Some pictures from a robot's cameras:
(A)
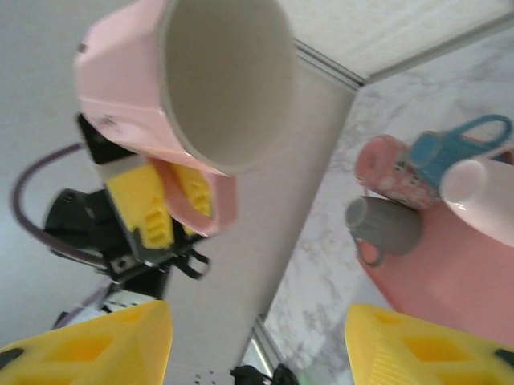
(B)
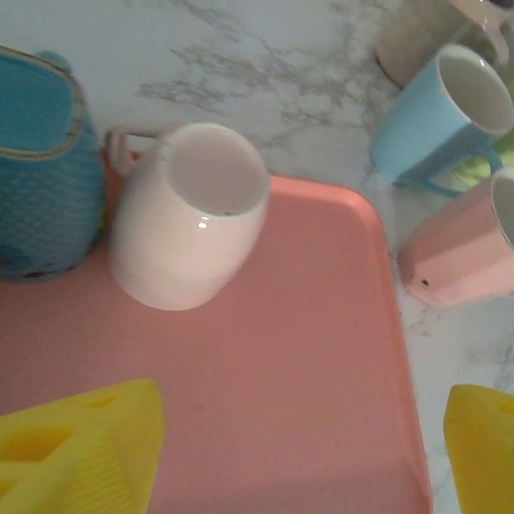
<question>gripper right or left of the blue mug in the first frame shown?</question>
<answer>Left.</answer>
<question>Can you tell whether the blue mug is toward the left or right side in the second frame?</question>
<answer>Left.</answer>
